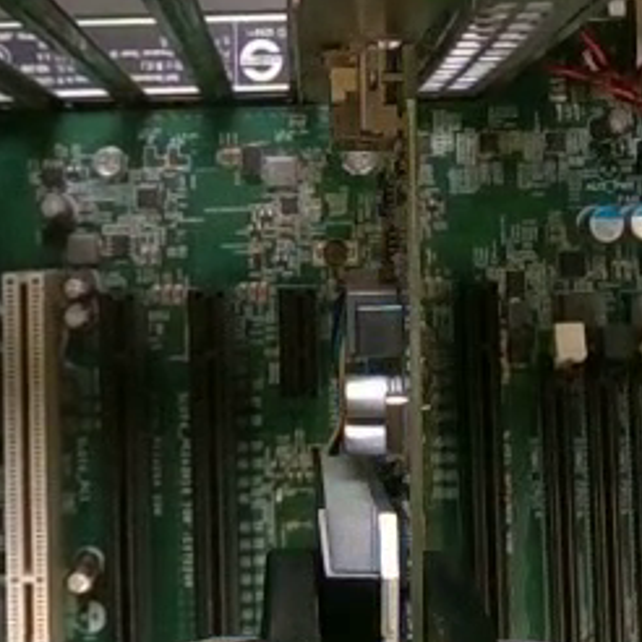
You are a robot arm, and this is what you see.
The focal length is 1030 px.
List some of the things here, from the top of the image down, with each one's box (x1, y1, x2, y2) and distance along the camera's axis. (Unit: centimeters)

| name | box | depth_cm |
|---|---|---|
| black memory slot | [454, 282, 509, 634] | 23.6 |
| black memory slot | [277, 287, 324, 399] | 23.9 |
| black memory slot | [185, 290, 240, 637] | 23.7 |

